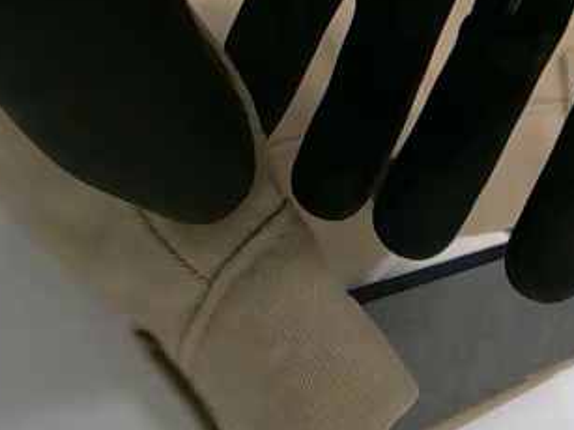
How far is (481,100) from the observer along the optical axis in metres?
0.129

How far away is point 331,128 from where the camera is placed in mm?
135

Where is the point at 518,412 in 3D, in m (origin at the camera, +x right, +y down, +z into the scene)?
(0.075, 0.063, 0.230)

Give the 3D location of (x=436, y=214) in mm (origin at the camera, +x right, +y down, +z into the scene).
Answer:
(27, 0, 132)

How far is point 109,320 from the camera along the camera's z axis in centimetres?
17.4

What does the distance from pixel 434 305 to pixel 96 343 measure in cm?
10.3

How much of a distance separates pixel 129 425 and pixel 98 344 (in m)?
0.020

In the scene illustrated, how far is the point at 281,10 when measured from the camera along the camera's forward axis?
13.8cm

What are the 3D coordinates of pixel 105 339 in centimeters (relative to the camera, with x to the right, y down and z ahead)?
(-4.2, 2.9, 17.3)

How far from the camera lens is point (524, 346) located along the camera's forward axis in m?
0.236

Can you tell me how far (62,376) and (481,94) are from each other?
0.353ft

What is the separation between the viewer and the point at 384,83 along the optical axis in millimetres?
133

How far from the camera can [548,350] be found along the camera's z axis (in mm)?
241

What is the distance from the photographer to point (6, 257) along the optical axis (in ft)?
0.550

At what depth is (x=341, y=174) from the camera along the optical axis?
0.135 m
